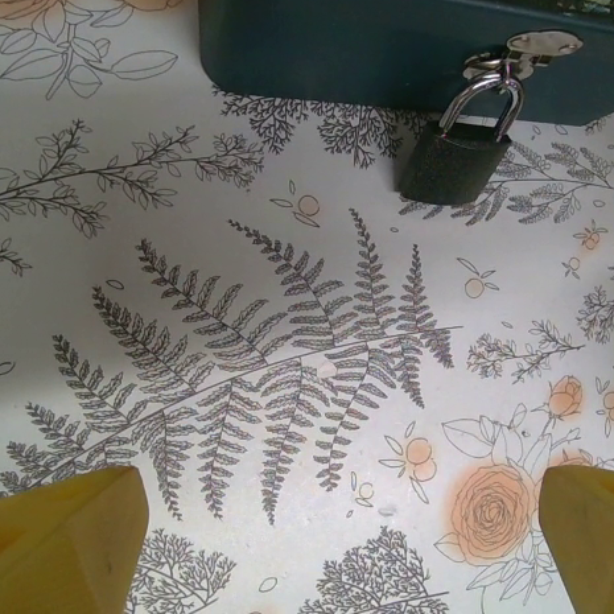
The gap between the jaw tips and the blue tin at (349, 46) is about 4 inches.
In the gripper's forward direction, the gap from the tips to the padlock at (452, 165) measures 4 inches.
